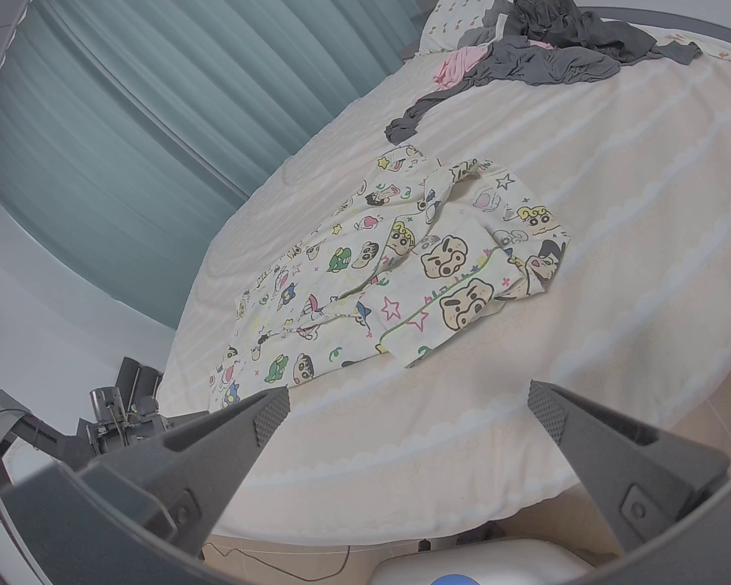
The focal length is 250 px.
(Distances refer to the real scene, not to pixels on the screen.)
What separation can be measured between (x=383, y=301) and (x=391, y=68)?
1677 mm

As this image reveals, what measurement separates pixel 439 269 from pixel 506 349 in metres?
0.101

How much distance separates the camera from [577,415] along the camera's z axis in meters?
0.059

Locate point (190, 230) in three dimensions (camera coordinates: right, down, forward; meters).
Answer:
(-1.280, -0.410, 1.646)

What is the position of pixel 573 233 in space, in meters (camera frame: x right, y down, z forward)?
(0.190, -0.050, 0.183)

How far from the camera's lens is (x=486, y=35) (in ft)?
1.240

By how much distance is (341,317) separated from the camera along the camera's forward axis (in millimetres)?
322

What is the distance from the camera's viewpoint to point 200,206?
1.544 metres

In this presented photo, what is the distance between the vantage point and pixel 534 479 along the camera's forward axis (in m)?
0.139

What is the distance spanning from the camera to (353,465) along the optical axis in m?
0.232

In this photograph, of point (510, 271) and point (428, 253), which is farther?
point (428, 253)

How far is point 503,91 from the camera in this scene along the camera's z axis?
1.155ft

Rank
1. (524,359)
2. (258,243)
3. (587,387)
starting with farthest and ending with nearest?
(258,243) > (524,359) > (587,387)

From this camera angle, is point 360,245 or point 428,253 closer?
point 428,253

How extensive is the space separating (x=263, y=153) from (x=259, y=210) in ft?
2.202

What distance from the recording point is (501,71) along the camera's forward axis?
0.363 meters

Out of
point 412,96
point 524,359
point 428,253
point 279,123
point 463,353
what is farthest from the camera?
point 279,123

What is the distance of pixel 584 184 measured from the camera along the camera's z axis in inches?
7.45

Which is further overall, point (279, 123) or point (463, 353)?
point (279, 123)

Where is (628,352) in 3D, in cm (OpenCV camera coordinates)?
(18.4, 5.0, 12.3)

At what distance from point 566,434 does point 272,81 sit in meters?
1.727

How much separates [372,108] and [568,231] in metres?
0.880

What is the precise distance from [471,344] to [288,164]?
4.092 feet
